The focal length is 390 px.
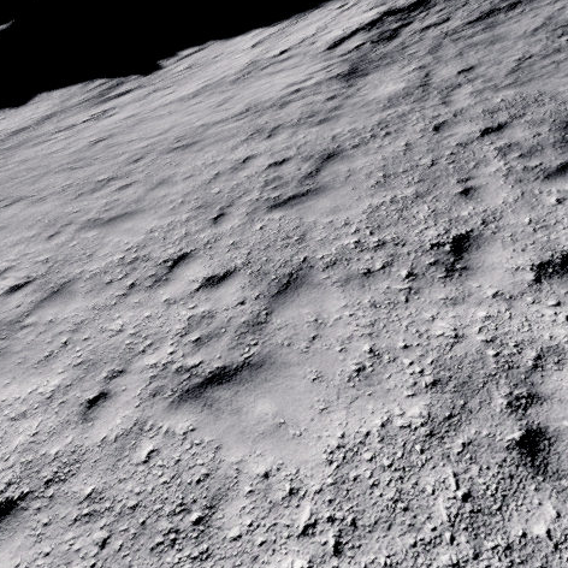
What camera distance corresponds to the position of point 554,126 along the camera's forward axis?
7173mm

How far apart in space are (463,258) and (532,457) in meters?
2.62

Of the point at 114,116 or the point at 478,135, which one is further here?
the point at 114,116

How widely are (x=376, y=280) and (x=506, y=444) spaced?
237 cm

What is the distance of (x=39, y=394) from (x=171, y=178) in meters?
6.51

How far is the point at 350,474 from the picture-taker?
9.80 ft

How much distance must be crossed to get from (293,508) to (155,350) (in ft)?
8.49

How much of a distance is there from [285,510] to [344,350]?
1730mm

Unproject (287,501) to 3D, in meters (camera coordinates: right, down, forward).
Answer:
(0.02, 1.69, 2.89)

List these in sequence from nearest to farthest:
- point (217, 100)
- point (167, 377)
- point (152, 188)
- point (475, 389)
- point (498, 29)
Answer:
point (475, 389) → point (167, 377) → point (152, 188) → point (498, 29) → point (217, 100)

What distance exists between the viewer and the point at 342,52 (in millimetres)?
15888

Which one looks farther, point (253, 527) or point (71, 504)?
point (71, 504)

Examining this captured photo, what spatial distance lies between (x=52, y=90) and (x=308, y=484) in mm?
38278

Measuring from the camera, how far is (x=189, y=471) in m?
3.23

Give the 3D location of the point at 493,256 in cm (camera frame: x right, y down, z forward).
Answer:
(248, -30, 486)

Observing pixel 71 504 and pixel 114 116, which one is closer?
pixel 71 504

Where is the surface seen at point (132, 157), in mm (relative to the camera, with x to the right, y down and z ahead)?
(-4717, -3903, 11871)

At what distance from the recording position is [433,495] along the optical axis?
277 cm

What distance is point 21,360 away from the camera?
5010mm

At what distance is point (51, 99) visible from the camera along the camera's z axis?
28997 millimetres

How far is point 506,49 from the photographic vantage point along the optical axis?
11203mm

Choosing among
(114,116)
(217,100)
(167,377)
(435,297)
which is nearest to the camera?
(167,377)

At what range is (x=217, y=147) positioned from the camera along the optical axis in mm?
10660
